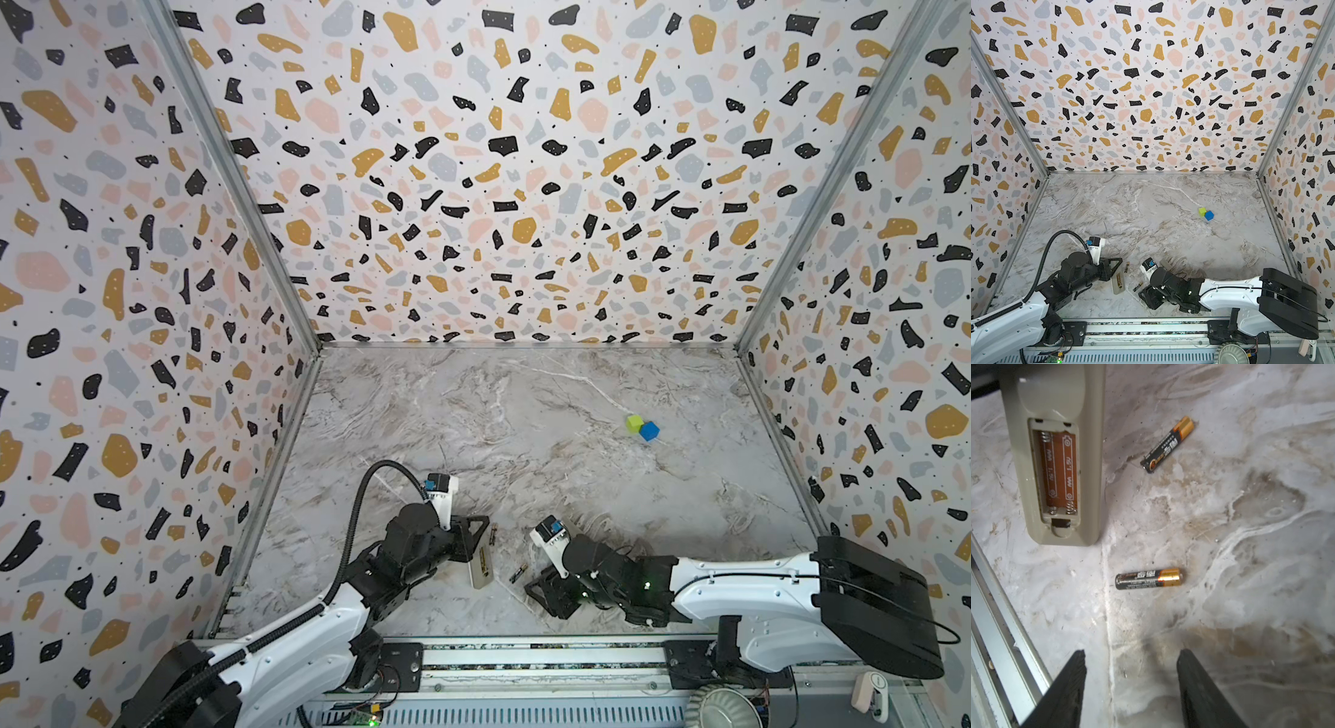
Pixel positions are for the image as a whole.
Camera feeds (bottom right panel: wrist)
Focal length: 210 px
1. From where the fingers are now, what move reaches the remote control @ <1057, 402>? Give all three directions.
3.3 cm left; 10.0 cm up; 5.2 cm forward
2. Am I, at my fingertips, closer than 11 cm to the metal rail @ <993, 616>? Reply YES or NO.
NO
